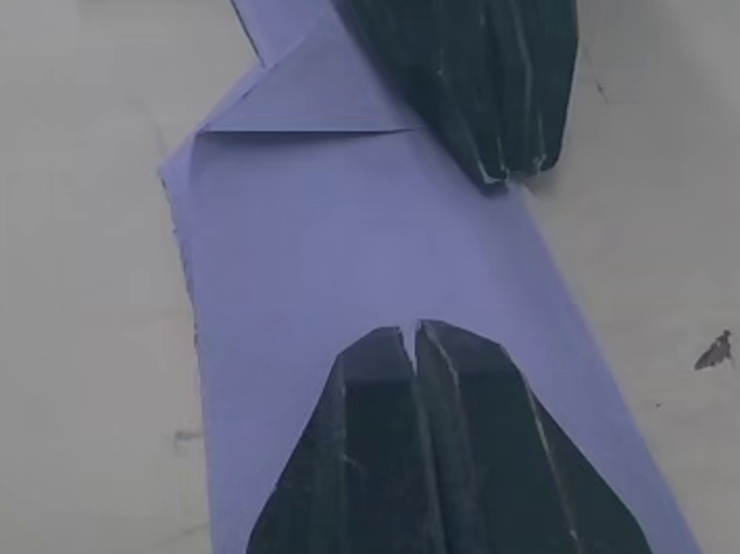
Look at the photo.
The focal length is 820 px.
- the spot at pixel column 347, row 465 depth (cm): 6.8
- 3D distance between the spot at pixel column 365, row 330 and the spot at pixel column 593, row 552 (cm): 4.6
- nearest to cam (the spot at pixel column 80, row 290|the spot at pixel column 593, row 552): spot at pixel column 593, row 552
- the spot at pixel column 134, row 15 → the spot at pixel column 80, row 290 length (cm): 5.2
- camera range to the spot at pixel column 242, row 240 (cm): 11.0
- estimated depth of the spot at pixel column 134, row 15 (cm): 13.2
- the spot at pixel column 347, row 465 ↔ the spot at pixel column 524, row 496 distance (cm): 1.5
